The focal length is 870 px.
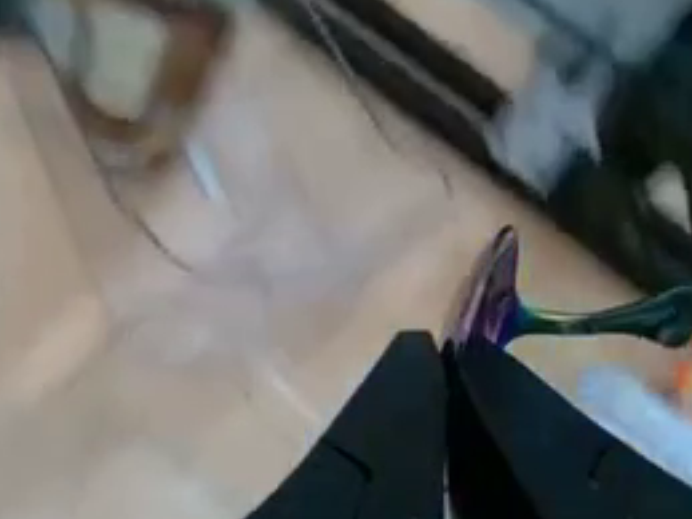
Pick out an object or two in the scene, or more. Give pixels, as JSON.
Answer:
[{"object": "small purple-tipped utensil", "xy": [498, 287]}]

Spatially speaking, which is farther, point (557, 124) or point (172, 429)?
point (557, 124)

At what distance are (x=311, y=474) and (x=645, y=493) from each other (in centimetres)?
2.6

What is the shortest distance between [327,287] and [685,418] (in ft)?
0.71

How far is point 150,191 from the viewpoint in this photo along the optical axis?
498 mm

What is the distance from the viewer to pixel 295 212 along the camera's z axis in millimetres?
531

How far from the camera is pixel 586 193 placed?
609 millimetres

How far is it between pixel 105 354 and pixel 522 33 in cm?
45.8

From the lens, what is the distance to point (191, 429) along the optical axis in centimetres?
43.4

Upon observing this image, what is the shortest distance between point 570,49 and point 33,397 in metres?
0.50

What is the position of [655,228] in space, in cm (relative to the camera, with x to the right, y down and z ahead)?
(22.6, -2.3, 62.9)

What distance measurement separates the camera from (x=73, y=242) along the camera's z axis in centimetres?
46.3

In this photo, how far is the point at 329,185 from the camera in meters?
0.56

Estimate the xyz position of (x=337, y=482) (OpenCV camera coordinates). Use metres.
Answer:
(-0.001, 0.017, 0.069)

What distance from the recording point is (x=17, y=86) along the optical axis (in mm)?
500

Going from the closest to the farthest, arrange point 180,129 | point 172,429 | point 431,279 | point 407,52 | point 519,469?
point 519,469
point 172,429
point 180,129
point 431,279
point 407,52

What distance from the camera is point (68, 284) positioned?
449 mm

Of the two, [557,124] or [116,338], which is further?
[557,124]
